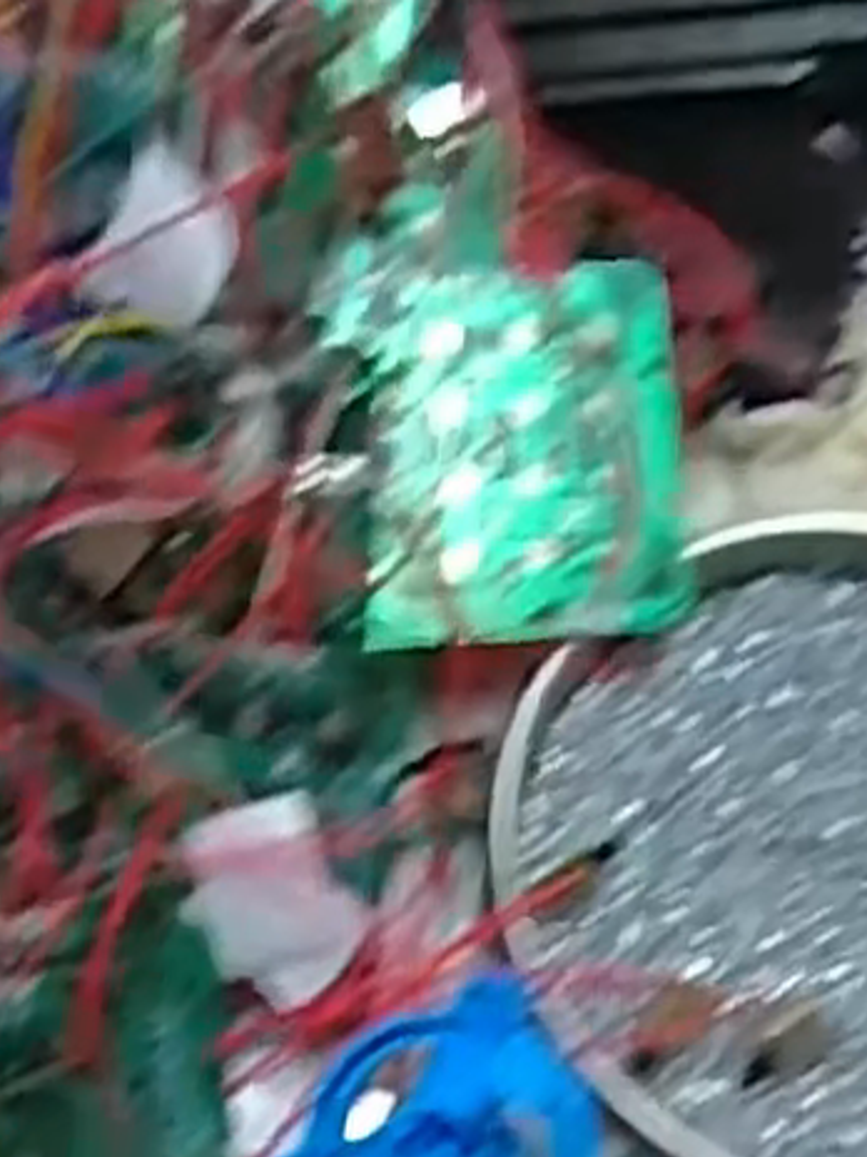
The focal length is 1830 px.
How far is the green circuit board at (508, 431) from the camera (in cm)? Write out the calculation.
Edge pixels: (527, 276), (527, 643)
True span ≈ 7.2 cm
Apparent span = 643 − 276 = 367 px
Distance from the camera = focal length × true span / apparent span = 1830 × 7.2 / 367 = 35.9 cm
